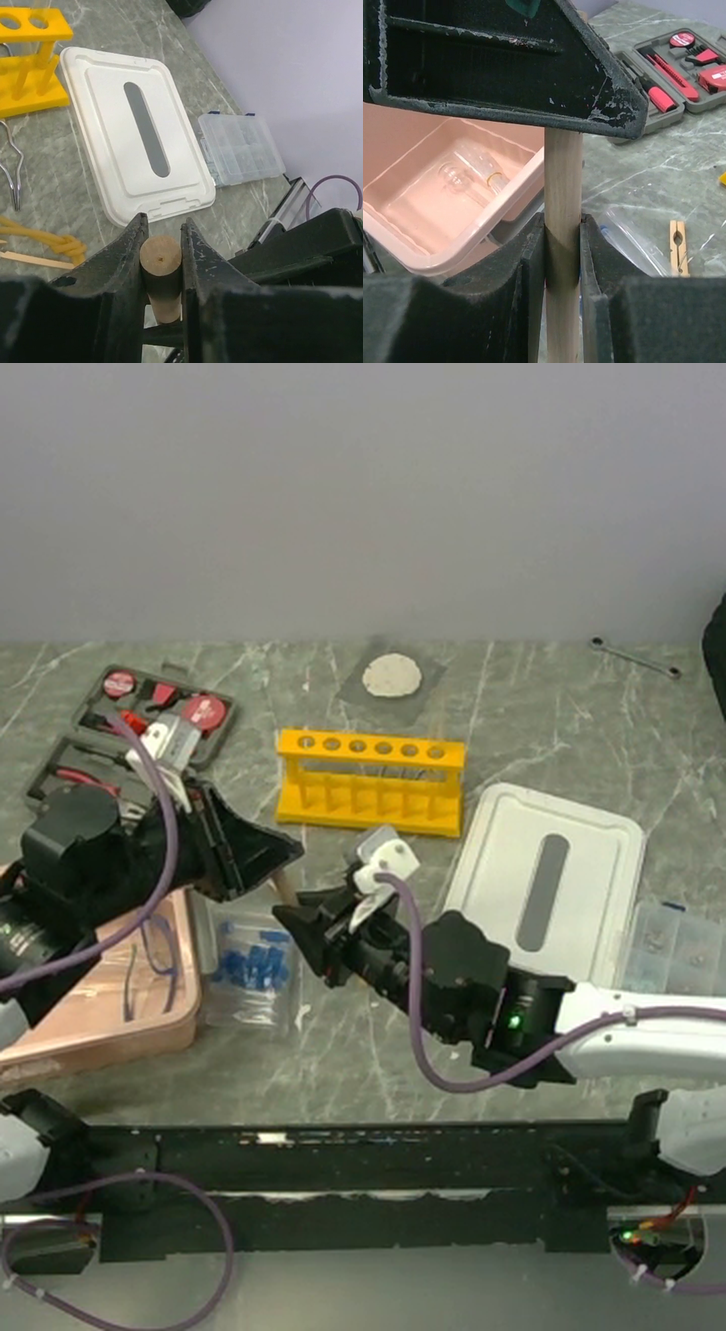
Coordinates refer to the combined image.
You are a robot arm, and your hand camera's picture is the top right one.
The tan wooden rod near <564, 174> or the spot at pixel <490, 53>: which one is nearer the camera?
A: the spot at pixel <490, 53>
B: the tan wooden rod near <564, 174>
A
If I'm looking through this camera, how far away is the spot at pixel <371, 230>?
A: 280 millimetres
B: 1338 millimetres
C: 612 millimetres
A
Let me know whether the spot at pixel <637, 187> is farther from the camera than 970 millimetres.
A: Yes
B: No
B
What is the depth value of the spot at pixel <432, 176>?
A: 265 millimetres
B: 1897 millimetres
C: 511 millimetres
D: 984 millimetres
C
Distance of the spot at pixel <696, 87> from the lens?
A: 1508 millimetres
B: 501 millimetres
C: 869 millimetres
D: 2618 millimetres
B
